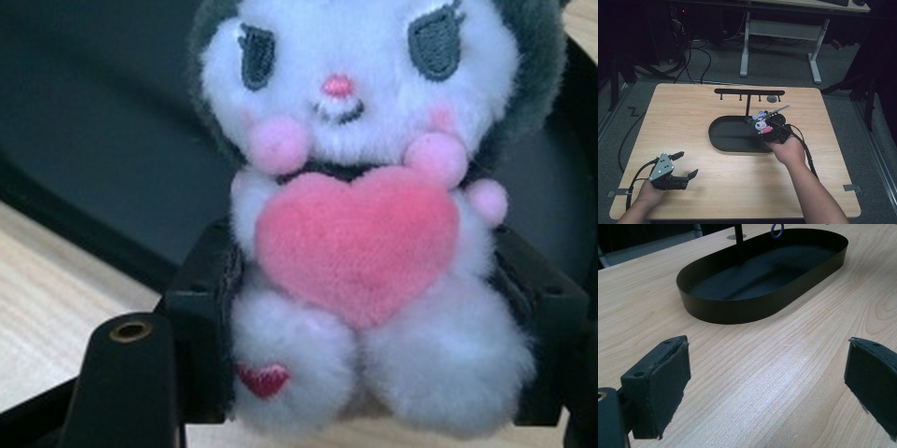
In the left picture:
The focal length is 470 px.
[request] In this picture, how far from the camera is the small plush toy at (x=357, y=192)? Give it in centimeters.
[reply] It's 7.3 cm away.
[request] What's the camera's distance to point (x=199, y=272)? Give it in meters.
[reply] Roughly 0.081 m.
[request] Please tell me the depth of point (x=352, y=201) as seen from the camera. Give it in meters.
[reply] It's about 0.072 m away.
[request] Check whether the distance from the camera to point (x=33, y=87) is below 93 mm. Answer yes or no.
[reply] no
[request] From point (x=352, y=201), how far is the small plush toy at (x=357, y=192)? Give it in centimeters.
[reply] approx 0.2 cm
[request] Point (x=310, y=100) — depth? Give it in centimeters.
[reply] Approximately 7.6 cm.
